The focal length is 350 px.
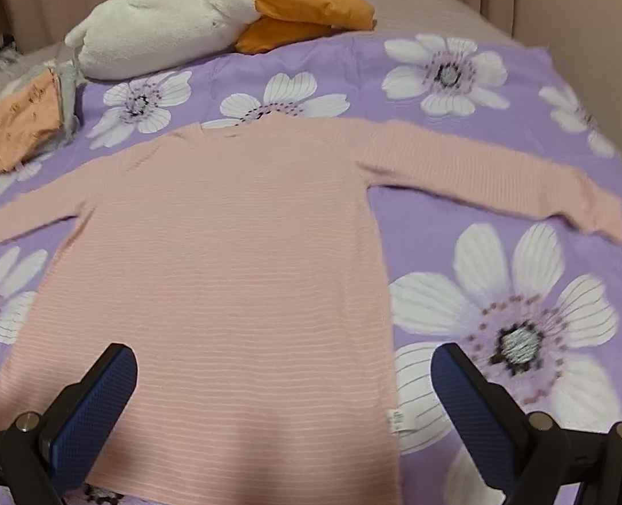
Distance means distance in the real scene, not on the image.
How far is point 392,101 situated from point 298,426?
490mm

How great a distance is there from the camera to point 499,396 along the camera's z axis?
7.6 cm

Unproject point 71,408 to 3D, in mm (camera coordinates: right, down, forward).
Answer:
(-58, 39, 65)

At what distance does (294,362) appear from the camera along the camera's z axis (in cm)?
25.3

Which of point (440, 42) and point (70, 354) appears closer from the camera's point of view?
point (70, 354)

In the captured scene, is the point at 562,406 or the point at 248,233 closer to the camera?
the point at 562,406

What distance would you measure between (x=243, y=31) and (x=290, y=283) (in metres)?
0.539

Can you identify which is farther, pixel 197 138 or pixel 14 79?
pixel 14 79

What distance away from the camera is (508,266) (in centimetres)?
29.0

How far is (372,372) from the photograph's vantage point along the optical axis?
0.243 meters

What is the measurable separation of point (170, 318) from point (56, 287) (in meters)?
0.170

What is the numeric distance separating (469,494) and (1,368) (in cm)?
44.5

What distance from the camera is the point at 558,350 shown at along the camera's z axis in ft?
0.748

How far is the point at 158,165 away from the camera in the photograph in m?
0.460

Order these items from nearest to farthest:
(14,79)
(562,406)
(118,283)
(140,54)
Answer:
1. (562,406)
2. (118,283)
3. (140,54)
4. (14,79)

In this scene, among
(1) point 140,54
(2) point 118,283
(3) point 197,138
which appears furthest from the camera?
(1) point 140,54

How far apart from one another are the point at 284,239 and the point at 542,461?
299 mm

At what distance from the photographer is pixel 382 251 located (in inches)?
12.34

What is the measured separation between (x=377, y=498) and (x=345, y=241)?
8.72 inches

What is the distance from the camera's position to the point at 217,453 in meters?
0.207

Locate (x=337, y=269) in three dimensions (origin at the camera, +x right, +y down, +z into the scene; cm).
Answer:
(2.3, 1.4, 30.6)

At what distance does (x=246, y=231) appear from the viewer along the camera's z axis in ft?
1.148

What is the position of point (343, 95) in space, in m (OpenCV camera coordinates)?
(0.058, -0.264, 0.549)
